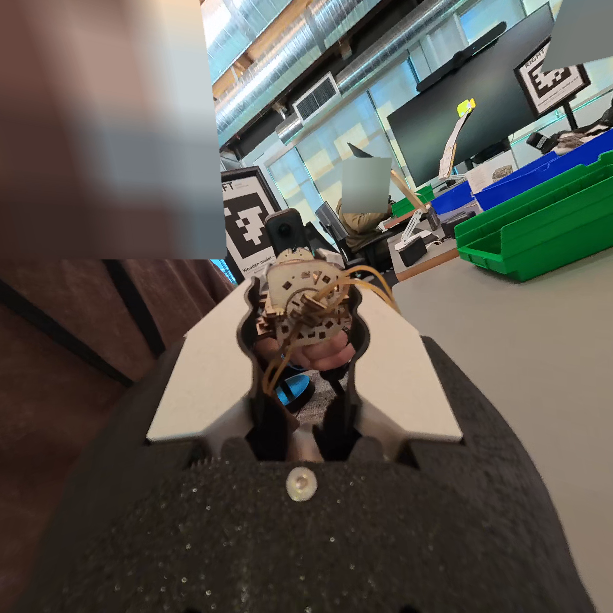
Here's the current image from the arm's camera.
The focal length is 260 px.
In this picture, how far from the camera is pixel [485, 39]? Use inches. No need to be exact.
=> about 108 in
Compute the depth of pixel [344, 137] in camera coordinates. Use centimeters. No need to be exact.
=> about 478 cm
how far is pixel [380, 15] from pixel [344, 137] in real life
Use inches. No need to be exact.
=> about 61 in
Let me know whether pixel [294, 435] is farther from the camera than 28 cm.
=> yes
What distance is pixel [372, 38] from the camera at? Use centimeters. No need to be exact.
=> about 385 cm
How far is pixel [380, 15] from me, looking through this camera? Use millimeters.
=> about 3682 mm
